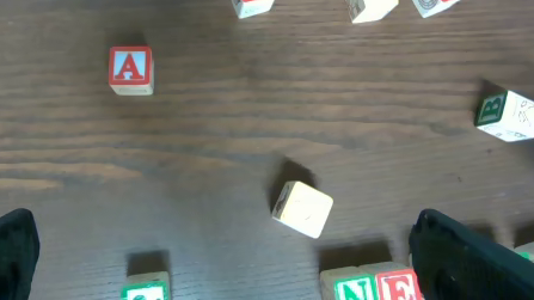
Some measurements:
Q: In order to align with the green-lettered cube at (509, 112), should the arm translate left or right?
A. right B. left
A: A
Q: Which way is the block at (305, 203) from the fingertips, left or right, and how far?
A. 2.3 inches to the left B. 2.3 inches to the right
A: B
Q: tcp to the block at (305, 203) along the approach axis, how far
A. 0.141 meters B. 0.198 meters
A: A
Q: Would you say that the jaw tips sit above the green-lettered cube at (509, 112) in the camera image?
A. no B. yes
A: A
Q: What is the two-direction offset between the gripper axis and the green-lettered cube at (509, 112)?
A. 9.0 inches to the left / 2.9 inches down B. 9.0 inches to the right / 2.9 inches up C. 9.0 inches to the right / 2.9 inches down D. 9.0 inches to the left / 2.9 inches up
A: C
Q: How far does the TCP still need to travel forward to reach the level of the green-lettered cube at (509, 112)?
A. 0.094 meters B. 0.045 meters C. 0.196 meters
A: C
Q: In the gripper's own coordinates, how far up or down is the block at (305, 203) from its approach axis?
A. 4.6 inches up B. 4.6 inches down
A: B
